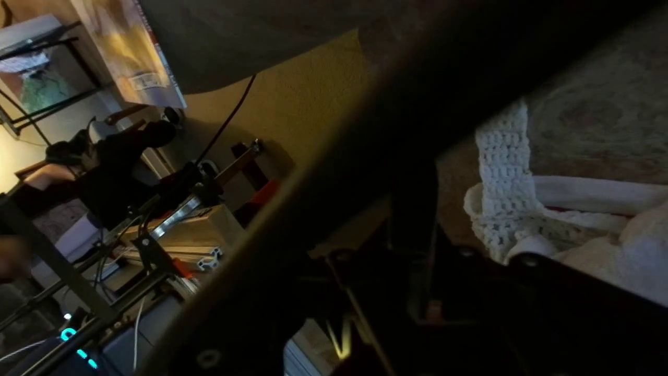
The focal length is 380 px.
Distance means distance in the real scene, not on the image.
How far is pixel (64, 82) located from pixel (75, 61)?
0.19 meters
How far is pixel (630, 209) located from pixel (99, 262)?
1.42 meters
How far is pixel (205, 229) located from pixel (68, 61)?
2.81 meters
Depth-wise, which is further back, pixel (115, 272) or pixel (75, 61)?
pixel (75, 61)
